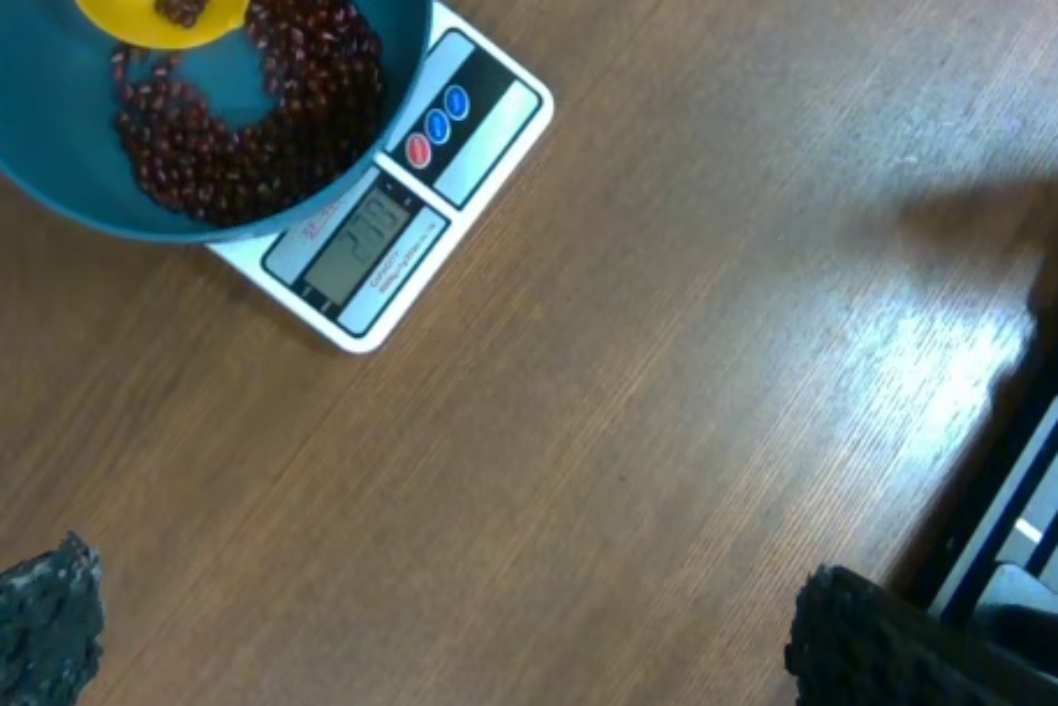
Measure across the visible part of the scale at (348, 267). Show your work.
True span ≈ 15.2 cm
Edge pixels: (286, 306), (496, 48)
Apparent span = √((496 − 286)² + (306 − 48)²) = 333 px
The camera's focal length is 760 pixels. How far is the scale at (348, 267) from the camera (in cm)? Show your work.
Depth = focal length × true span / apparent span = 760 × 15.2 / 333 = 34.7 cm
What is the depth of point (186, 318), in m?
0.339
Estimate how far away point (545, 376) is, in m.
0.344
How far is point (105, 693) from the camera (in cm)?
31.4
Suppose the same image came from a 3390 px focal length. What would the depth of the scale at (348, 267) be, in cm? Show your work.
Depth = focal length × true span / apparent span = 3390 × 15.2 / 333 = 154.7 cm
